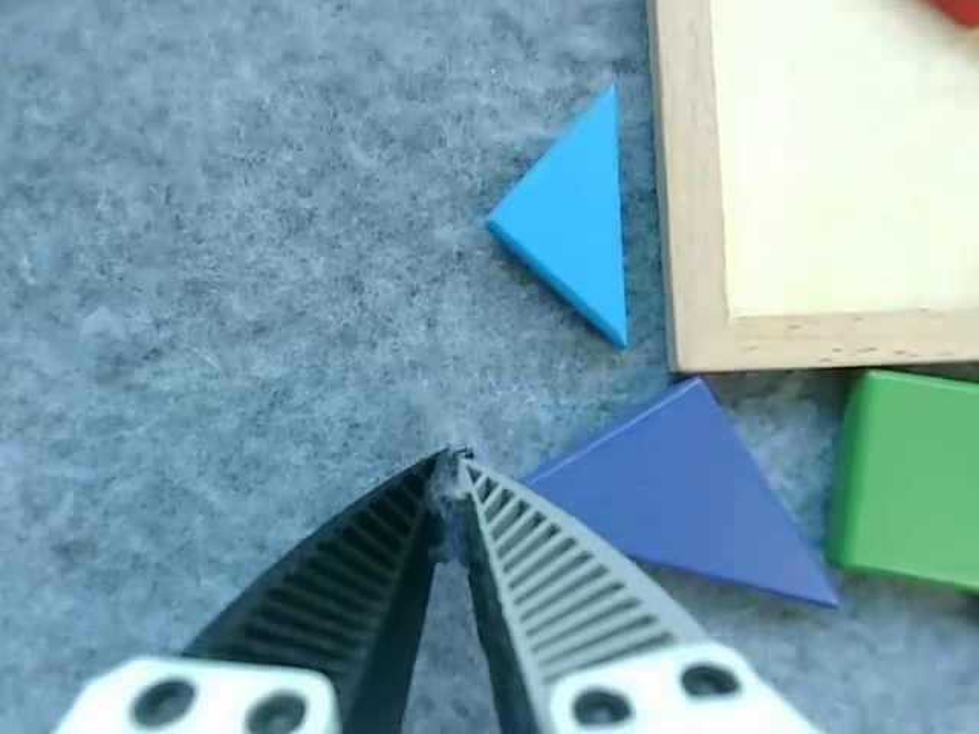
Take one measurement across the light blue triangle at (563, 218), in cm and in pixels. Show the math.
Actual size ≈ 2.3 cm
Edges: (487, 221), (620, 216)
Size in pixels = √((620 − 487)² + (221 − 216)²) = 133 px
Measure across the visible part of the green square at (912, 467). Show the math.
Actual size ≈ 3.3 cm
Edges: (900, 574), (924, 376)
Size in pixels = √((924 − 900)² + (574 − 376)²) = 199 px
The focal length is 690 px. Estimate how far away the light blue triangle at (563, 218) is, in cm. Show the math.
Distance from the camera = focal length × actual size / size in pixels = 690 × 2.3 / 133 = 11.9 cm
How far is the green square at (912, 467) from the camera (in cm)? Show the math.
Distance from the camera = focal length × actual size / size in pixels = 690 × 3.3 / 199 = 11.4 cm
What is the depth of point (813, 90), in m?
0.125
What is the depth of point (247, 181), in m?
0.132
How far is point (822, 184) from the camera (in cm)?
12.3
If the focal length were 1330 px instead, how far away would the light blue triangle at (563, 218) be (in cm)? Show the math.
Distance from the camera = focal length × actual size / size in pixels = 1330 × 2.3 / 133 = 23.0 cm
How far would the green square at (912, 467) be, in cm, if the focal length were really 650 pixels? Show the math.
Distance from the camera = focal length × actual size / size in pixels = 650 × 3.3 / 199 = 10.8 cm
